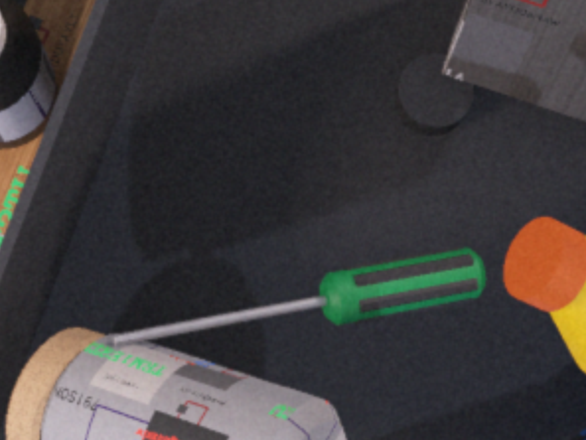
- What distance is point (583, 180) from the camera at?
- 65.9 cm.
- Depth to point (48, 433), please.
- 52.1 cm.
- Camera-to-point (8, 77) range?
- 57.7 cm.
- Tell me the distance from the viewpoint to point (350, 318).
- 54.9 cm.
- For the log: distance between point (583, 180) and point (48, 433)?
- 26.8 cm.
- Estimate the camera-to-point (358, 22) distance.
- 66.7 cm.
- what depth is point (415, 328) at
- 64.6 cm.
